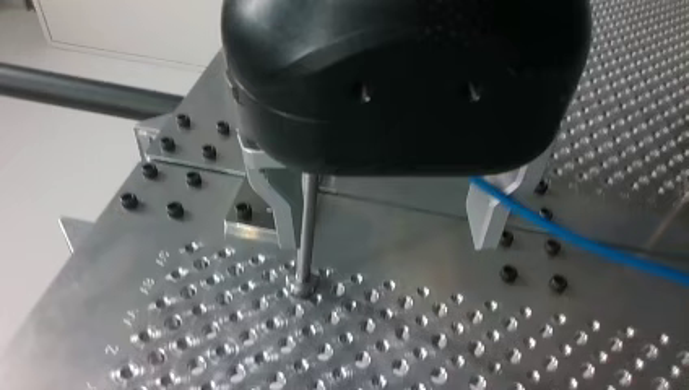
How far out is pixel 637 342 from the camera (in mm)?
284

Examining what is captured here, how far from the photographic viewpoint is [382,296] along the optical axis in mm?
287

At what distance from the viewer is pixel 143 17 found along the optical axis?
1591mm

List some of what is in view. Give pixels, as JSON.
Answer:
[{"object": "single post", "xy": [306, 236]}]

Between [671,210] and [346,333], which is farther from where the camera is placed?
[671,210]

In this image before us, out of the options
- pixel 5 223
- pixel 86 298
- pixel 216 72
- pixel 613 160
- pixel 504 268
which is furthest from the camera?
pixel 5 223

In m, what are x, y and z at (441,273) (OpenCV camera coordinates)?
(0.057, 0.042, 0.304)

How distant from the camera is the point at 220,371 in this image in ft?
0.805

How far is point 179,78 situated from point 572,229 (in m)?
1.569

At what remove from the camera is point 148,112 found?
447 millimetres

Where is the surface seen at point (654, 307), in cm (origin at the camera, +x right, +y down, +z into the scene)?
(18.7, 6.2, 30.3)

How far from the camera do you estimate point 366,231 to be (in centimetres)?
32.2

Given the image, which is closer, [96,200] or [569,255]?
[569,255]

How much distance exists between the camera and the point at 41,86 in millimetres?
448

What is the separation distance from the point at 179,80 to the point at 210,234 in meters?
1.495

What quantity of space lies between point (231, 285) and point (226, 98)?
190mm

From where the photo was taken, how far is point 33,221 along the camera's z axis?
47.69 inches

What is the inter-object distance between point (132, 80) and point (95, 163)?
0.398 m
